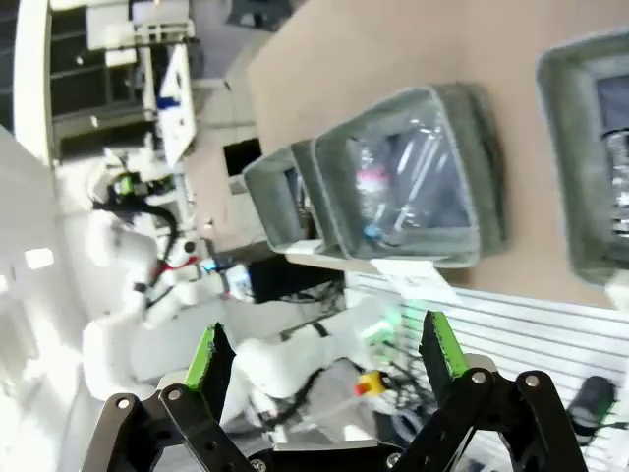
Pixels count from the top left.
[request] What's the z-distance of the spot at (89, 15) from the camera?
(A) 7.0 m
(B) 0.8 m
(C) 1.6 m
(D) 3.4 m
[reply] D
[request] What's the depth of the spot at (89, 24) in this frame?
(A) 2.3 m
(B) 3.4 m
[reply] B
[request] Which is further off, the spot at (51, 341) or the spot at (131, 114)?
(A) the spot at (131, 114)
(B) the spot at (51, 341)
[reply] A
